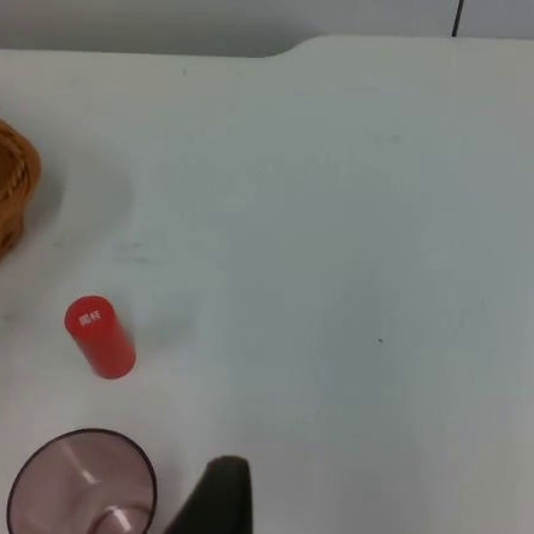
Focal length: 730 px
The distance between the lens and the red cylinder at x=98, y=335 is 43 centimeters.
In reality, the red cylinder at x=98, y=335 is 3 centimeters wide.
